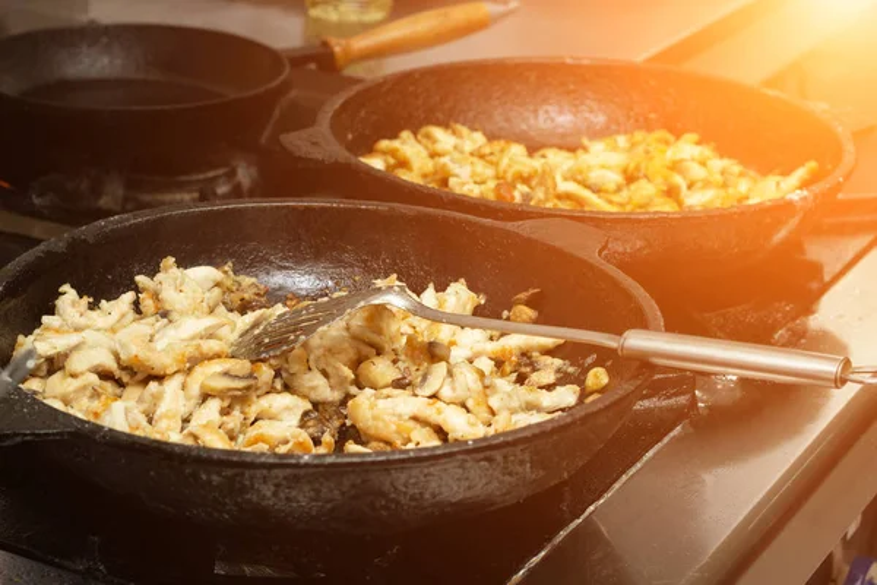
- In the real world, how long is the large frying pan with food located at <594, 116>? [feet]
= 1.2
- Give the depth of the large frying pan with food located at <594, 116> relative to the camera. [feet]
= 4.0
